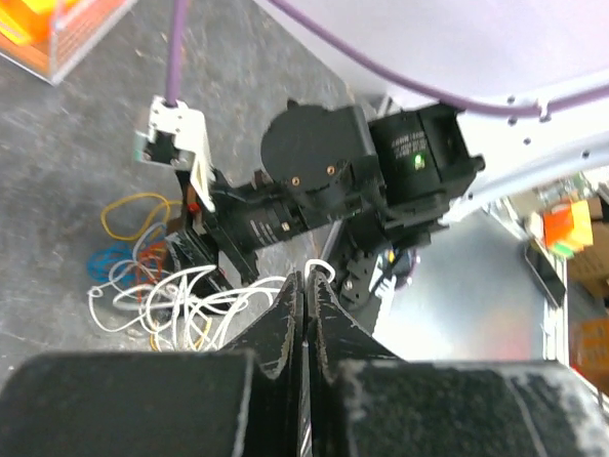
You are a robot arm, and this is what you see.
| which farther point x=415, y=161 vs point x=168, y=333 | point x=168, y=333 |
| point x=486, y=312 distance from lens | 0.689 m |
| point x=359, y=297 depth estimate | 0.534 m |
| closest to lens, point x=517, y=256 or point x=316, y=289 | point x=316, y=289 |
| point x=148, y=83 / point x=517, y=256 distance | 0.739 m |
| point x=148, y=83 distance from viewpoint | 0.478 m |
